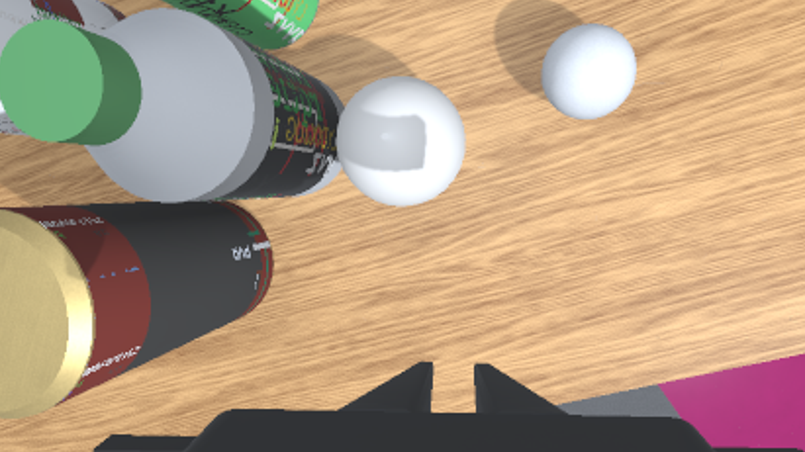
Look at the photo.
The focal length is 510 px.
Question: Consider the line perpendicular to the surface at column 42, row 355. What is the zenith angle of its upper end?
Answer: 0°

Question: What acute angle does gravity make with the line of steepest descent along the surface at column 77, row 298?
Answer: 44°

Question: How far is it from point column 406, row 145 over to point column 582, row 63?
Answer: 0.077 m

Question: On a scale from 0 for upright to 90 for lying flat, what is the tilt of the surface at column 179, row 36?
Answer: 35°

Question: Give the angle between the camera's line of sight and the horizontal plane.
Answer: 76°

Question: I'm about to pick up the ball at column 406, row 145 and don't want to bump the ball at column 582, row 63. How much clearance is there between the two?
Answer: 0.038 m

